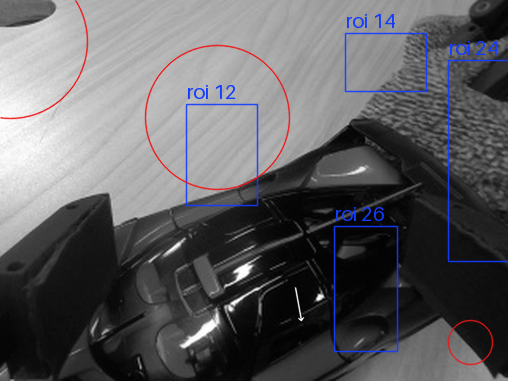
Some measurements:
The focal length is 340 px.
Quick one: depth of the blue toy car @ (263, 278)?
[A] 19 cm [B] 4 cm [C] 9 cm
C

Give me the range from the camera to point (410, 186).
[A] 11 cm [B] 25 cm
A

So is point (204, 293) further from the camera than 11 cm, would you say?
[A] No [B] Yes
A

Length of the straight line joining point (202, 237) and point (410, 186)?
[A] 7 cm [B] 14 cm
A

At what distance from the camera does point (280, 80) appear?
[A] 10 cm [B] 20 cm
B

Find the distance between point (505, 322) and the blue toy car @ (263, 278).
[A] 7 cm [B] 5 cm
B

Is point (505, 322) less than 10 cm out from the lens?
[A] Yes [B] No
A

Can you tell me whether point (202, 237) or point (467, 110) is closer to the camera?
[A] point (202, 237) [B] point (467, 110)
A

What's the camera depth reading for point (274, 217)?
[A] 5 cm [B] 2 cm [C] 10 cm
C

